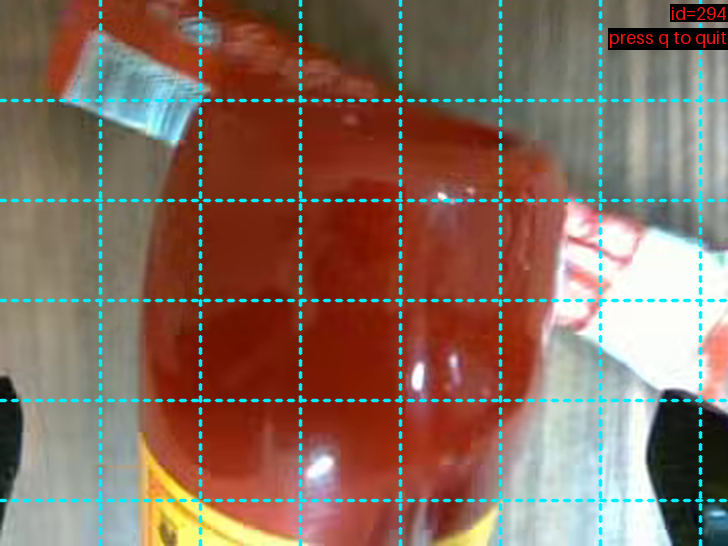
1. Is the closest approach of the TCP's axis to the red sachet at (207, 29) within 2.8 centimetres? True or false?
false
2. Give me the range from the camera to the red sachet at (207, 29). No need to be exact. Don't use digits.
twelve centimetres
